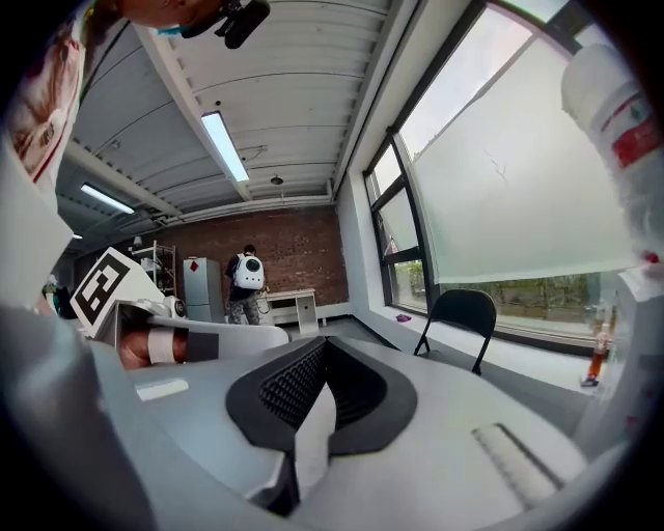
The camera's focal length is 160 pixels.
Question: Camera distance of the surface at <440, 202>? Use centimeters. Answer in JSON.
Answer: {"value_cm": 112.9}

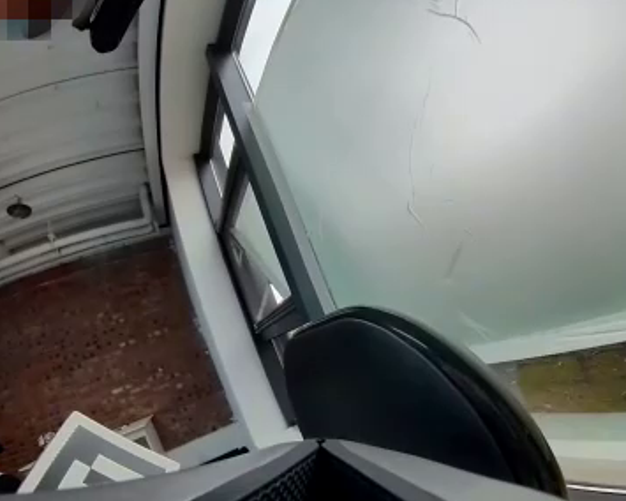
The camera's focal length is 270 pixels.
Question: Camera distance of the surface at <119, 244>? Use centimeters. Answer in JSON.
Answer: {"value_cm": 244.3}

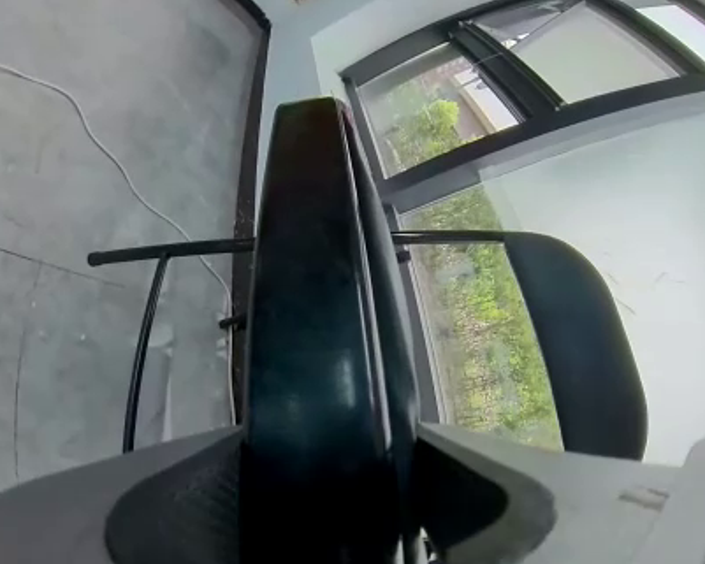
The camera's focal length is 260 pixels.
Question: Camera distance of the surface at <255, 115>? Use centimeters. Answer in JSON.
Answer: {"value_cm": 100.4}

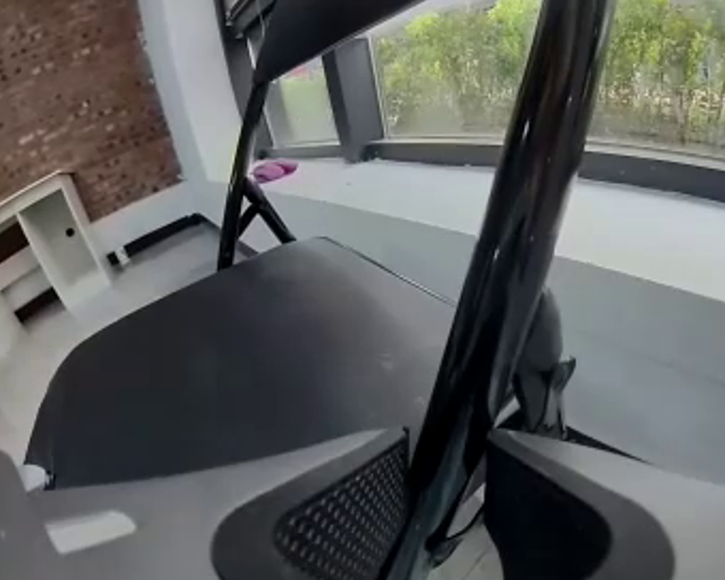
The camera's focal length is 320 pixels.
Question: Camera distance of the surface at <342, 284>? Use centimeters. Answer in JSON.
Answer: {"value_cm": 30.5}

